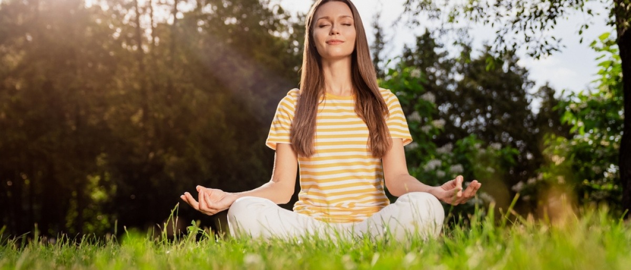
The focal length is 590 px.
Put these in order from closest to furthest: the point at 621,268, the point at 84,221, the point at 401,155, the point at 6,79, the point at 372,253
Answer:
the point at 621,268, the point at 372,253, the point at 401,155, the point at 6,79, the point at 84,221

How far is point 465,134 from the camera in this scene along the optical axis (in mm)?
28750

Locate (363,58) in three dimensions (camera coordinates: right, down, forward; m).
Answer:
(0.29, -0.47, 3.62)

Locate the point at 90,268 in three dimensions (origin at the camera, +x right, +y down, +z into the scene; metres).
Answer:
(-0.80, 0.47, 2.09)

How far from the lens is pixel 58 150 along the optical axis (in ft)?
62.0

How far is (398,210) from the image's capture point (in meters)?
2.78

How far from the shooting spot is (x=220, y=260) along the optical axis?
6.75 ft

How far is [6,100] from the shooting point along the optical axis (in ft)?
59.8

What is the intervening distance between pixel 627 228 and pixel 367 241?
1.11m

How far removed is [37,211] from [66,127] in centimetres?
808

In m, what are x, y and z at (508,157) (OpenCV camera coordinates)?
(4.22, 0.49, 12.84)

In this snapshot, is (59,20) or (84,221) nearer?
(59,20)

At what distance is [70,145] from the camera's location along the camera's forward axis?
1891 centimetres

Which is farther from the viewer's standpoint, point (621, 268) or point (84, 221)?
point (84, 221)

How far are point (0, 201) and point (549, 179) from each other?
17.9 metres

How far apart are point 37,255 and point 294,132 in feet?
4.93

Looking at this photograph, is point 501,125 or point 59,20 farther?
point 501,125

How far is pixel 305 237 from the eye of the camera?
8.86 feet

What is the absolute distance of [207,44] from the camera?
21.0 metres

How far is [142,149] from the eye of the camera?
65.9 ft

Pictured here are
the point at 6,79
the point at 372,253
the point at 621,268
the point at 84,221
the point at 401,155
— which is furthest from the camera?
the point at 84,221

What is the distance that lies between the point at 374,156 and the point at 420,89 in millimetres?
6722

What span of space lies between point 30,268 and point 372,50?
25329mm
